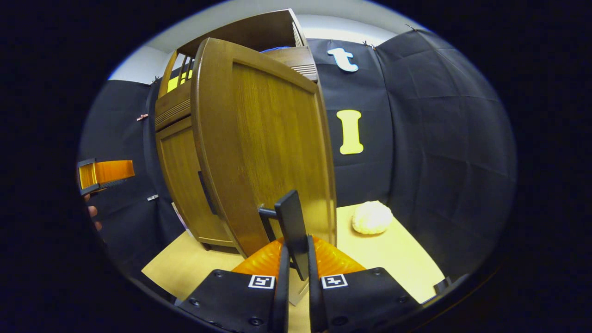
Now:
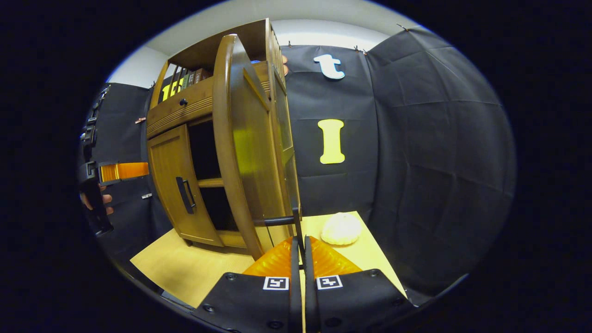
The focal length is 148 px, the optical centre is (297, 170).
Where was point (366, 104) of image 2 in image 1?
[380, 96]
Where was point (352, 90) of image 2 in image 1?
[366, 82]
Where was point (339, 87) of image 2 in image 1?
[354, 79]
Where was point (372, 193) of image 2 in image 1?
[388, 183]
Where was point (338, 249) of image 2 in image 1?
[372, 238]
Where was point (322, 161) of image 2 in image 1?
[341, 151]
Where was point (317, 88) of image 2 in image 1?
[333, 80]
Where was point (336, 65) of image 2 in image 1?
[349, 59]
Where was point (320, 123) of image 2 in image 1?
[338, 113]
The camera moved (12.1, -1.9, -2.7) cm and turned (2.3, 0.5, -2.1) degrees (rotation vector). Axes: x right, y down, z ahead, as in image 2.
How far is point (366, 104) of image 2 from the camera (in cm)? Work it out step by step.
Match in image 1: (380, 96)
Lens distortion: too large to triangulate
Depth by eye ≈ 88.1 cm
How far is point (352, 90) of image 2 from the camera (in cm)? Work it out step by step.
Match in image 1: (366, 82)
Lens distortion: too large to triangulate
Depth by eye ≈ 85.6 cm
